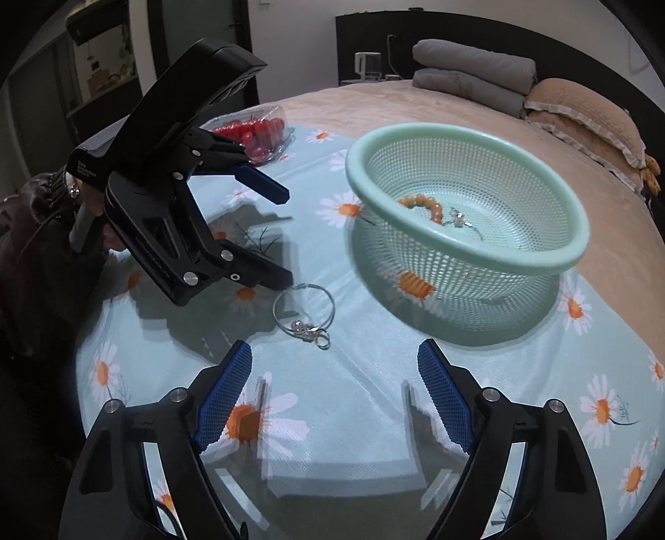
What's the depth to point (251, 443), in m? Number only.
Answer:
0.116
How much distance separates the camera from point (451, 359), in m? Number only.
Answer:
0.146
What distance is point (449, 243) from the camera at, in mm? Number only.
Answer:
113
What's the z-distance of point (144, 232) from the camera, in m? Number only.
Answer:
0.090
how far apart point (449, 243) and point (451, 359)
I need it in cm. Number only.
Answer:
8.0
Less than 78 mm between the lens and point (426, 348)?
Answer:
No.
